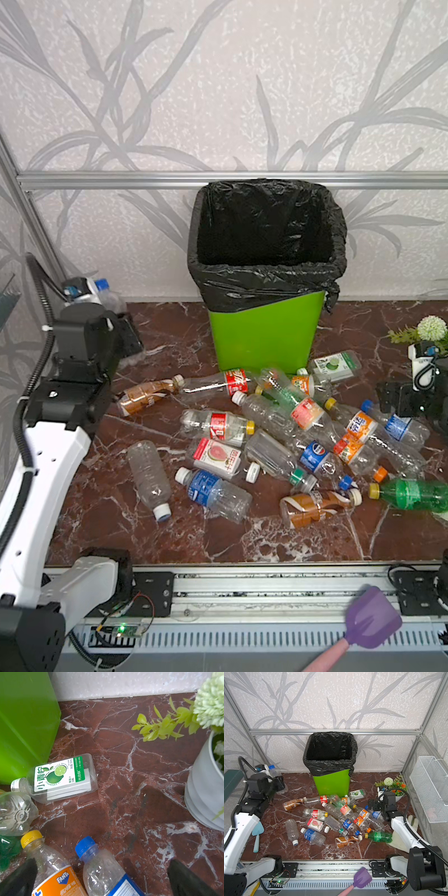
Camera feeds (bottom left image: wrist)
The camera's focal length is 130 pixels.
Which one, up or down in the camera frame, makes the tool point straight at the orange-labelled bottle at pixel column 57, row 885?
down
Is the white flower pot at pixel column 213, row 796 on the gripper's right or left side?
right
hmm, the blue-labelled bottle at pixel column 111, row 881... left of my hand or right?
right
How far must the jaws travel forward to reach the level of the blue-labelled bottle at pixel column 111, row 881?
3.3 centimeters
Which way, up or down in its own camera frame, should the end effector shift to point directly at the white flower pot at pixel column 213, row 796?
up
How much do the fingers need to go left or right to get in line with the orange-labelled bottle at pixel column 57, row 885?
5.0 centimeters to the left
